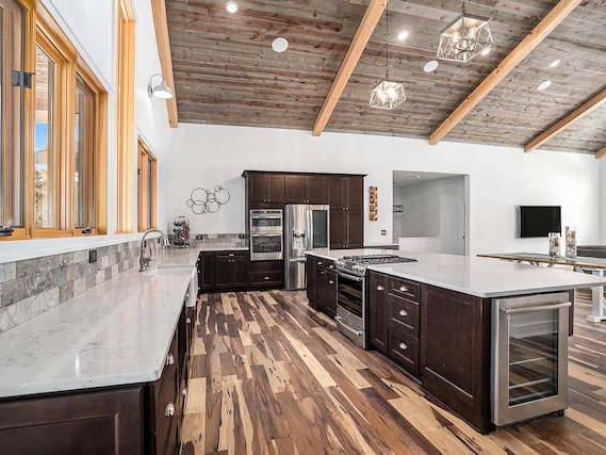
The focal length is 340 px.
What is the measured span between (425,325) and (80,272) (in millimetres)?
2262

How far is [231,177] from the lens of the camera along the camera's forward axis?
21.7 feet

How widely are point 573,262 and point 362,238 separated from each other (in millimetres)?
3305

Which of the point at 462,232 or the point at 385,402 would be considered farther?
the point at 462,232

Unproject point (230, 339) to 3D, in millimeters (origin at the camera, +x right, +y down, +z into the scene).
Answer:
(-777, 1193, 3575)

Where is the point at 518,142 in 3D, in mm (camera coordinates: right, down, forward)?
(5398, -2144, 8675)

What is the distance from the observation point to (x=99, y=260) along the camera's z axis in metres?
2.17

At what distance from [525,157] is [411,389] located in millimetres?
8613

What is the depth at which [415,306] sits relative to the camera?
2.57m

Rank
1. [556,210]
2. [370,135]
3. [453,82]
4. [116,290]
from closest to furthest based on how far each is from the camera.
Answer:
[116,290]
[453,82]
[370,135]
[556,210]

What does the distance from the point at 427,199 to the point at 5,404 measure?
10315 mm

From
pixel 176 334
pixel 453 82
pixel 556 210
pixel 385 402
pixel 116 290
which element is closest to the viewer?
pixel 176 334

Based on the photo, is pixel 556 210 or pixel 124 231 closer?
pixel 124 231

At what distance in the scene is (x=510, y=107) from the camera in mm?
7260

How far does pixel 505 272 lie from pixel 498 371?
0.94 m

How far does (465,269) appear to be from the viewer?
285 centimetres

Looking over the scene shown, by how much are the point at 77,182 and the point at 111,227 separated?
435 mm

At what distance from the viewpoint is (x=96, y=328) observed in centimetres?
123

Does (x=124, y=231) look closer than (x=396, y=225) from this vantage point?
Yes

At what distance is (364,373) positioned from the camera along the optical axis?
2.79m

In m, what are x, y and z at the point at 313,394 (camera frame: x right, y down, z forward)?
(0.07, 1.21, 2.44)

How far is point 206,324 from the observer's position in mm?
4087

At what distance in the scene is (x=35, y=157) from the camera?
1.52 metres
